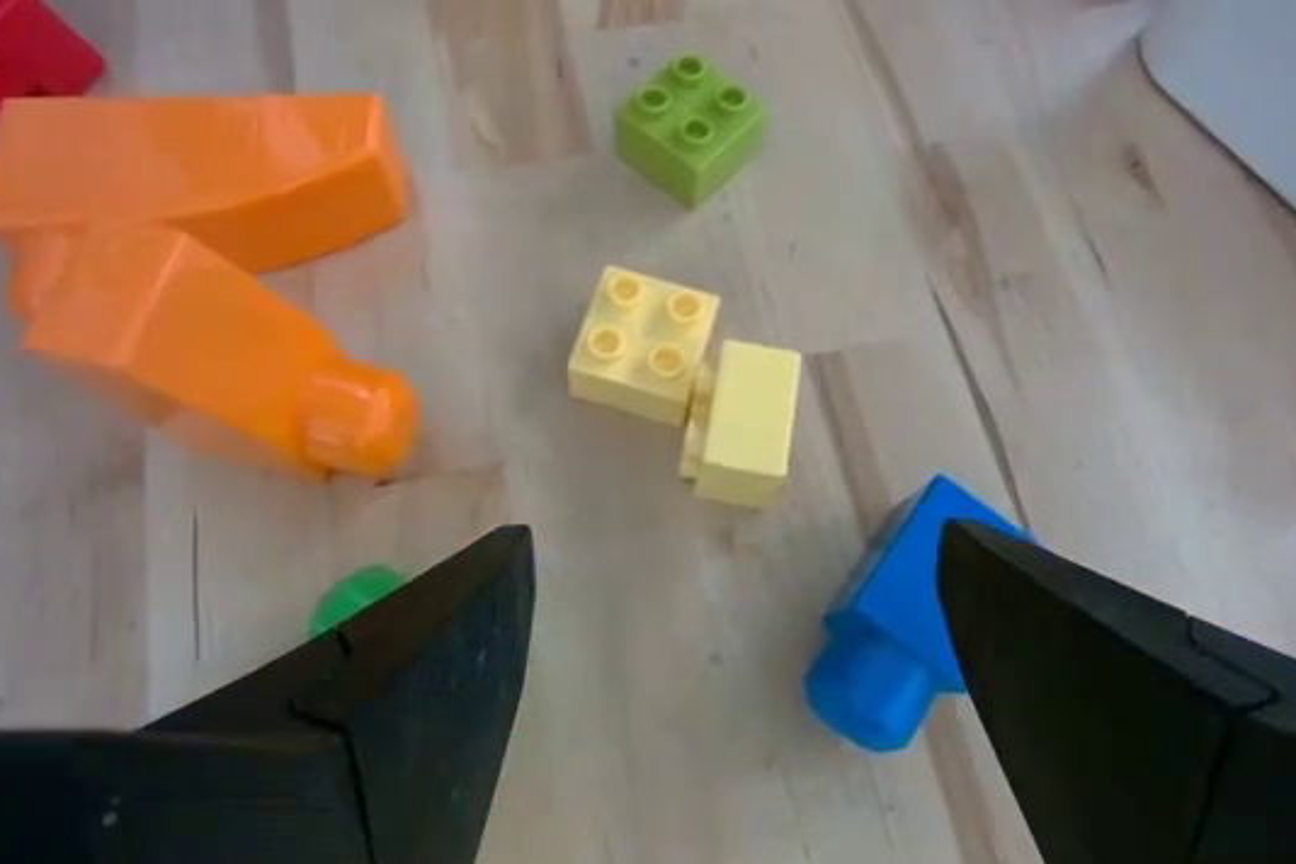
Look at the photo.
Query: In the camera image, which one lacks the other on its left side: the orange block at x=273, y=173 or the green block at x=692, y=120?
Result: The orange block
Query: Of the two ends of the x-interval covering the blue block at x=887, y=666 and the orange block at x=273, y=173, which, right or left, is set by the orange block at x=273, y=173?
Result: Left
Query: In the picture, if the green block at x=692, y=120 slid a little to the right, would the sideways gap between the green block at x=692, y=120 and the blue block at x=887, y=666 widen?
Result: No
